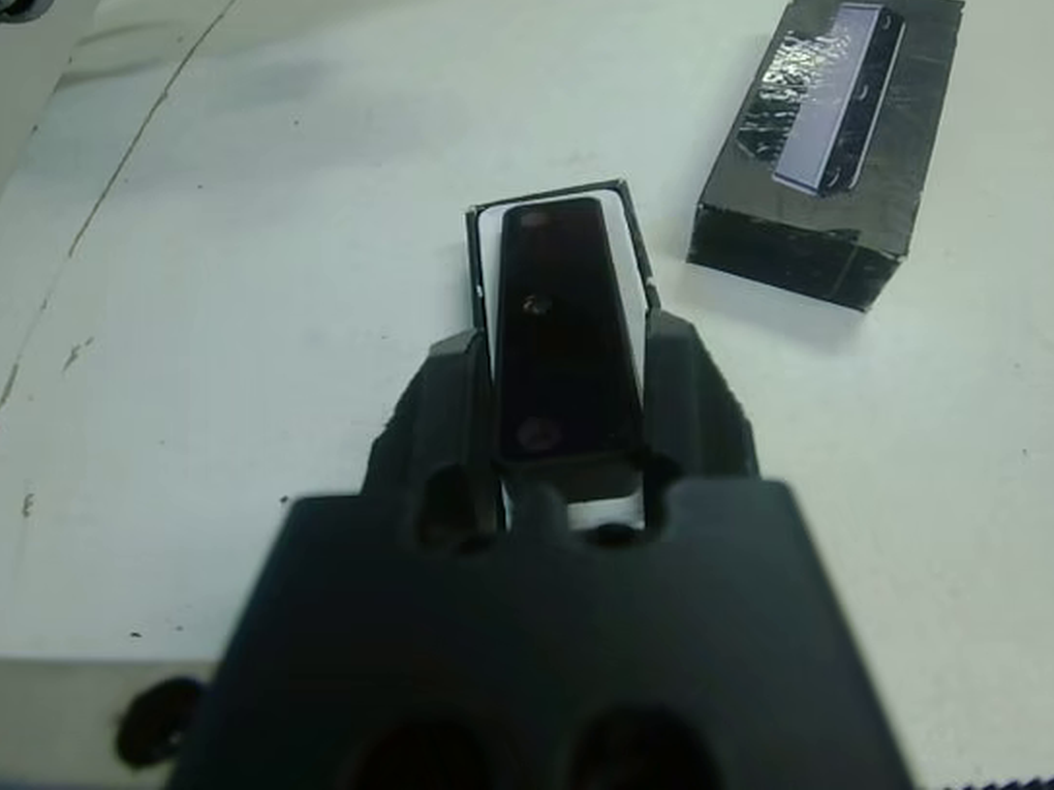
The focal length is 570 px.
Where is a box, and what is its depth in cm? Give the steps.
Position in the image: (810, 200)
Endpoints: (739, 112), (929, 160)
Size in pixels = sqrt((929 - 739)^2 + (160 - 112)^2) = 196 px
True size ≈ 5.3 cm
Depth = focal length * true size / size in pixels = 570 * 5.3 / 196 = 15.4 cm
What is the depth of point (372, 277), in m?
0.19
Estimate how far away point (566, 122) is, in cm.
21.5
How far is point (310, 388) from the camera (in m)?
0.17
